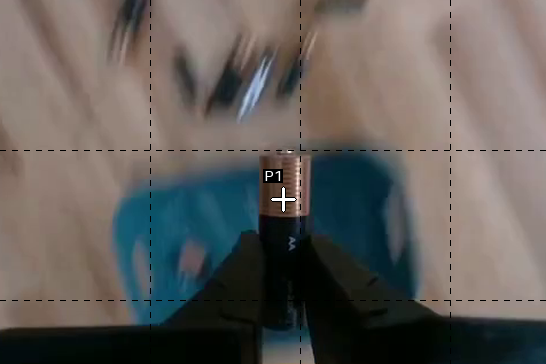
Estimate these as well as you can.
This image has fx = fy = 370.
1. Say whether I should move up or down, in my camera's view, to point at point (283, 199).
To aim directly at point (283, 199), the end effector must shift, in its own camera frame, up.
